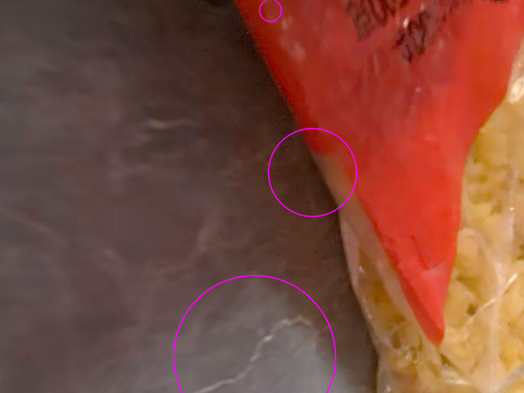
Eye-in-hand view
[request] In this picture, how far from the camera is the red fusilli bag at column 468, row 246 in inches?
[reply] 4.5 in
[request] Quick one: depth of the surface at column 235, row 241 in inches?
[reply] 4.0 in
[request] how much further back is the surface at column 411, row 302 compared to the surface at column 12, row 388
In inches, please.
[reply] 1.4 in
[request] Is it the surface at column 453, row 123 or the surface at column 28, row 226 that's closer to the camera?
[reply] the surface at column 28, row 226
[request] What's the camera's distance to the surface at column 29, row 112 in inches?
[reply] 3.2 in
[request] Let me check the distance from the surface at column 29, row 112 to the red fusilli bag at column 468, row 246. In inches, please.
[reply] 3.3 in
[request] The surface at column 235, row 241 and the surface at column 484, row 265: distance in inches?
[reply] 2.3 in
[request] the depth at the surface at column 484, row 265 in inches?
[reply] 4.6 in
